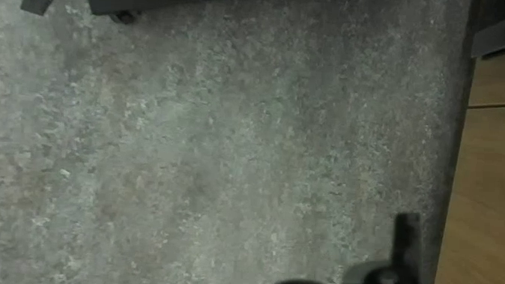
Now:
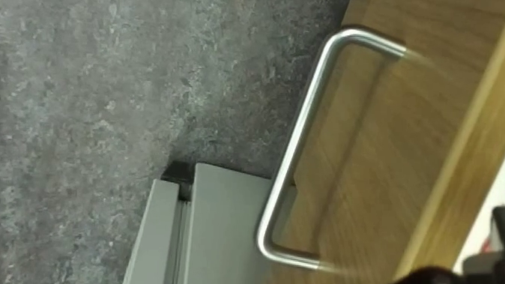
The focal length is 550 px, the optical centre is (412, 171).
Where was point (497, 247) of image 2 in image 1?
on the gripper
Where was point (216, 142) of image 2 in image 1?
out of view
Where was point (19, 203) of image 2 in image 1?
out of view
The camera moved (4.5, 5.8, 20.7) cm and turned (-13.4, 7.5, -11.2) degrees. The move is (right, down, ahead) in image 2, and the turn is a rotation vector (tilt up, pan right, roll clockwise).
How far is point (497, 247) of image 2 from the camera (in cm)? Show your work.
Same point in image 1: it moves with the camera, so can't triangulate
Depth ~ 14.9 cm
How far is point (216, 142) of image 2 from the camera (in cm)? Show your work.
Same point in image 1: out of view, so can't triangulate
Depth ~ 95.0 cm
